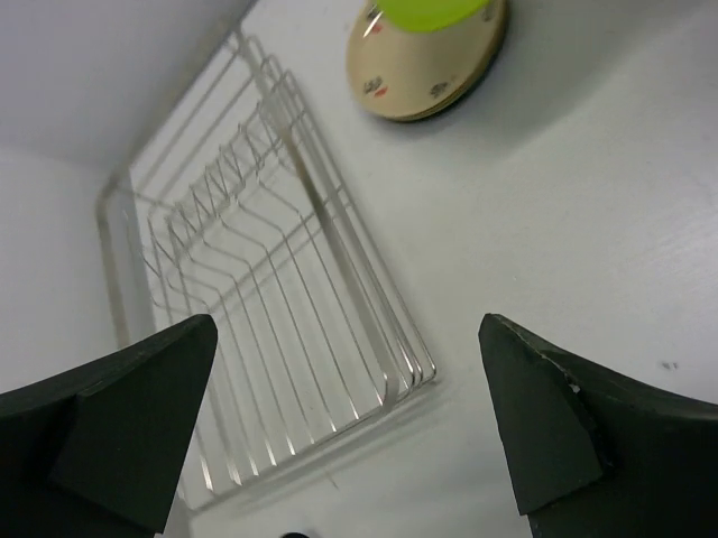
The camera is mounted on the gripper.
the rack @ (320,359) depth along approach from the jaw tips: 5 inches
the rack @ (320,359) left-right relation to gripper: left
